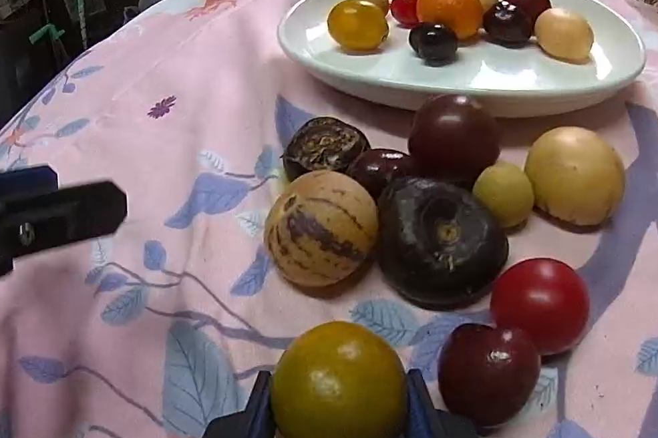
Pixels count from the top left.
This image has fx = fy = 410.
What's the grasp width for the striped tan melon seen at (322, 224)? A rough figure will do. Best guess: 0.04 m.
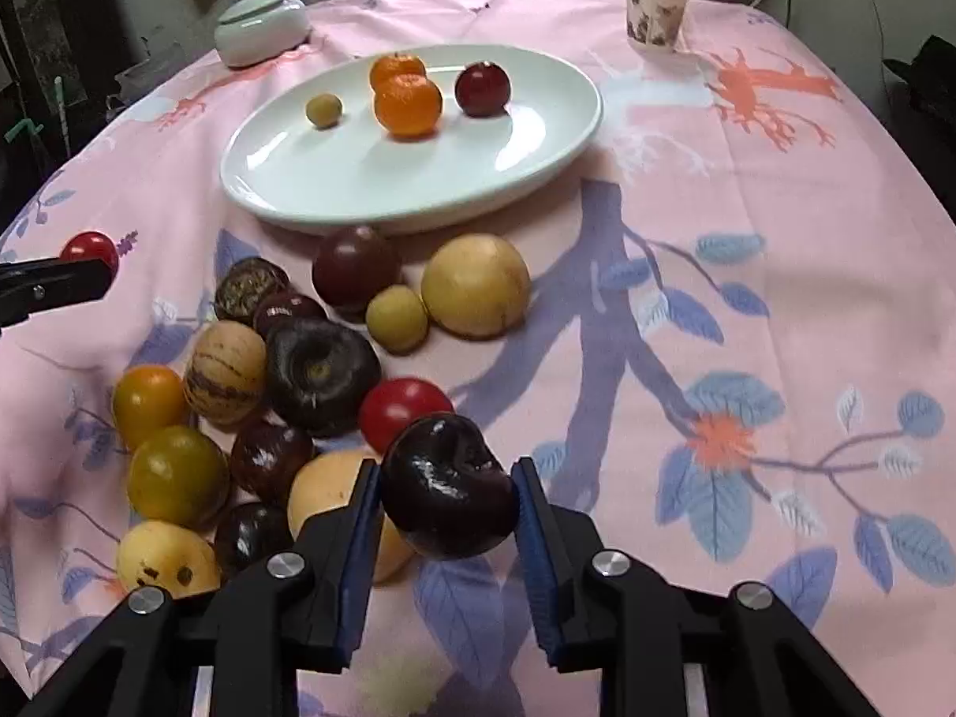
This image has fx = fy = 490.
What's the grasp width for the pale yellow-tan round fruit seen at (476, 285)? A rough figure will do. Best guess: 0.05 m.
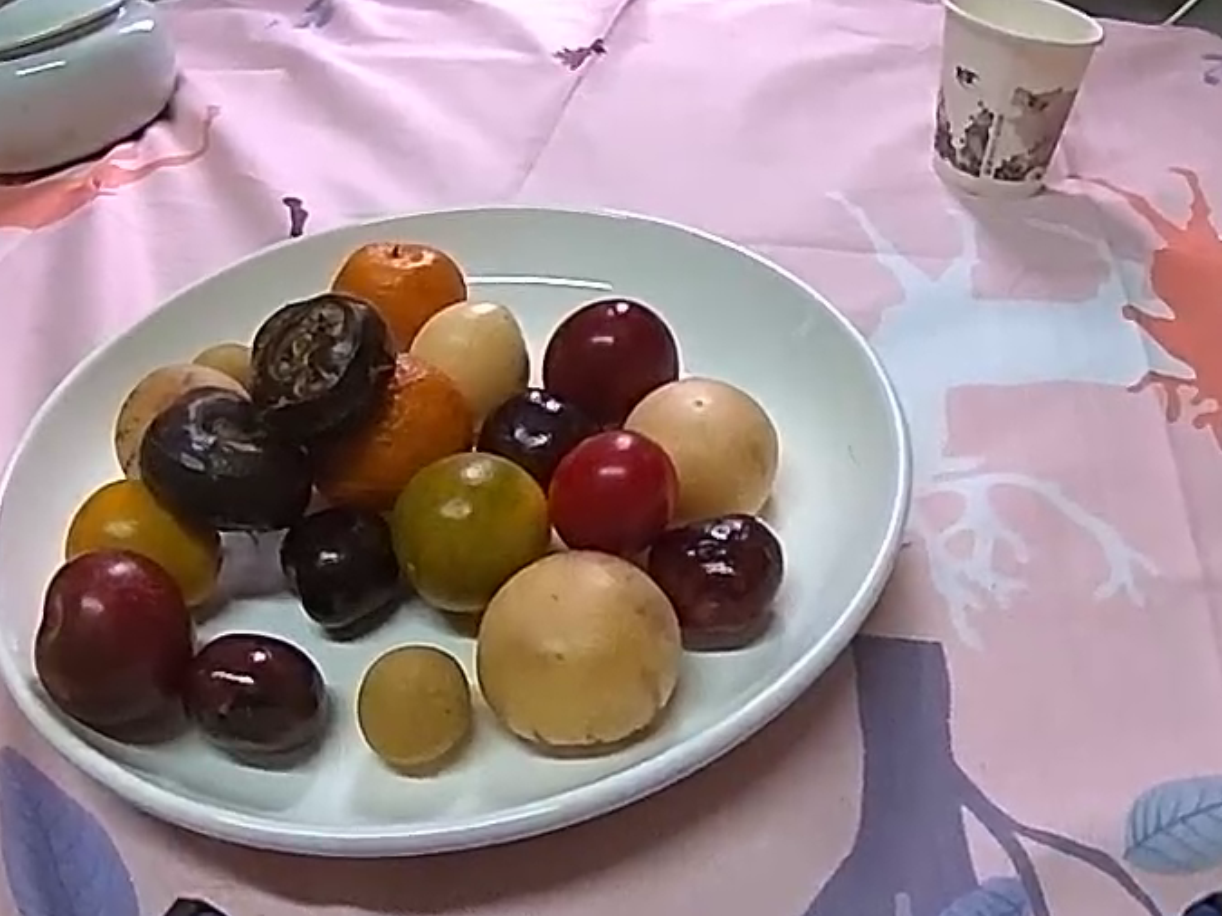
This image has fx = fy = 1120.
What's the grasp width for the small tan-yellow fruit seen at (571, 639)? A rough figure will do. Best guess: 0.04 m.
